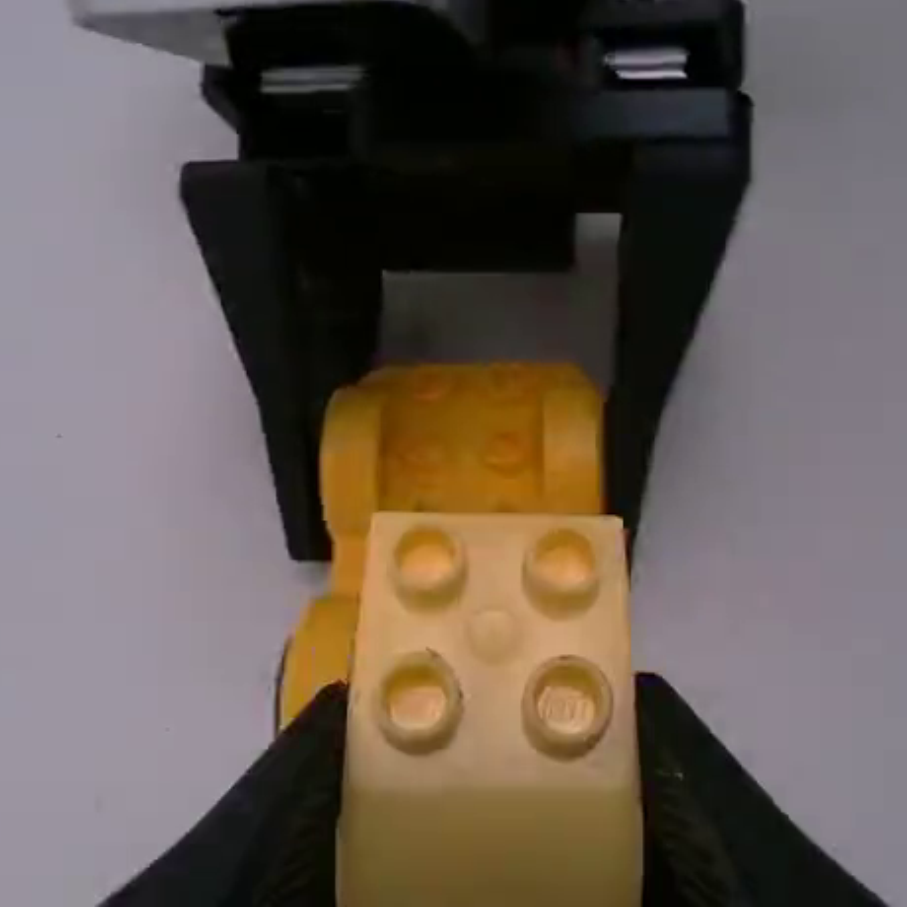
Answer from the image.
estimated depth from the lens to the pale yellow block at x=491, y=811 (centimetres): 7.9
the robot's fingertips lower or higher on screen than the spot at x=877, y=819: higher
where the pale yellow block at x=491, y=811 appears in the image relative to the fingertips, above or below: below
